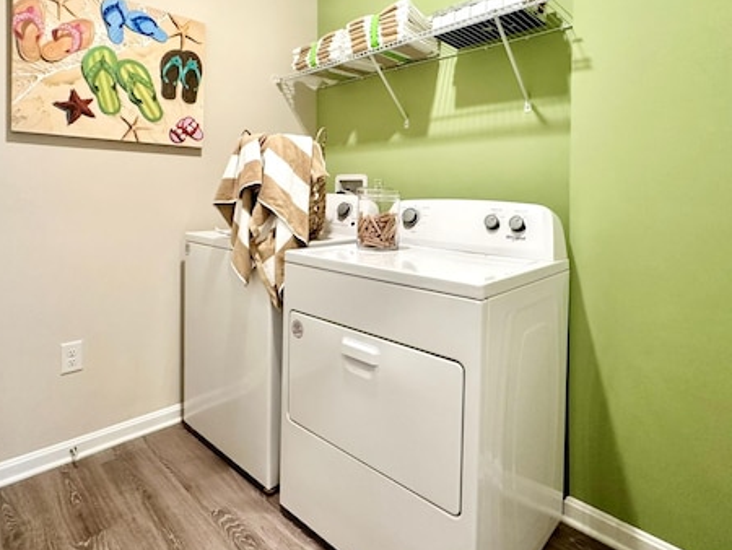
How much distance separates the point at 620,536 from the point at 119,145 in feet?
7.15

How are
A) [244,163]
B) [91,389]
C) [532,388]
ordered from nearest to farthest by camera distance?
[532,388] → [244,163] → [91,389]

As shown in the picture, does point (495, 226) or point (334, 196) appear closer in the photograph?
point (495, 226)

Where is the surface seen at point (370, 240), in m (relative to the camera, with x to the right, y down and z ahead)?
(0.01, -0.12, 1.46)

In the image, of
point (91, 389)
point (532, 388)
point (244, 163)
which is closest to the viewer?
point (532, 388)

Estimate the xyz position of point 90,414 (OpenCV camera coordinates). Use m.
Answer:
(-1.11, 0.55, 1.78)

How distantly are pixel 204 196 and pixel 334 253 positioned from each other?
0.97 metres

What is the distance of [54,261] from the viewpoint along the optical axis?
160 centimetres

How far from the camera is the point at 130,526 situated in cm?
143

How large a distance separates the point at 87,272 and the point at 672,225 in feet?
6.50

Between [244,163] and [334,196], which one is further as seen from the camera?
[334,196]

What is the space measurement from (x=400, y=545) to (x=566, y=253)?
948 mm

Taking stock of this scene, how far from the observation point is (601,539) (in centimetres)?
146

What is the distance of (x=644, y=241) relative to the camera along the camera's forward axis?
1.28 m

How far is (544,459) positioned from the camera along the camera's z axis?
1.36 m

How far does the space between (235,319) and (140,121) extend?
2.99 feet

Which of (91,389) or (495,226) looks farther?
(91,389)

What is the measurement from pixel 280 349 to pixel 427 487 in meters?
0.67

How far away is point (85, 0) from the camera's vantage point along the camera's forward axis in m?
1.50

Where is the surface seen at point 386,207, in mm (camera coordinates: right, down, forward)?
(83, -310, 1959)

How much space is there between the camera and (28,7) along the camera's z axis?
4.50 ft

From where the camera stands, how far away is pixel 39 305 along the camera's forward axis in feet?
5.22

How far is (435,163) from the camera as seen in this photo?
1.93 metres
